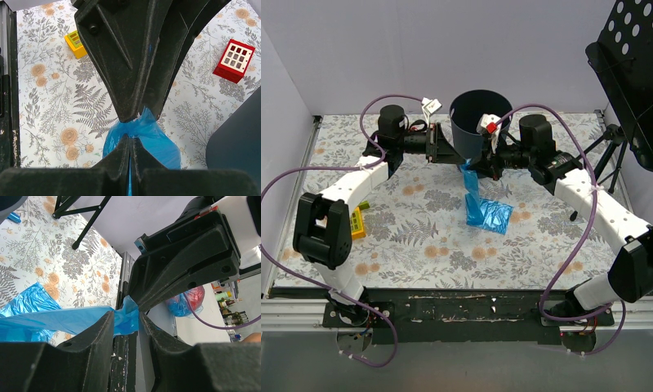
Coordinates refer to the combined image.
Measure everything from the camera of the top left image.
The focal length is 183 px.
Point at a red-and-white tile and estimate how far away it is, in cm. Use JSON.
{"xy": [234, 60], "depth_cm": 43.4}
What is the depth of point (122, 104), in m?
0.12
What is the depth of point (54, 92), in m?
0.46
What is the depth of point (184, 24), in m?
0.14
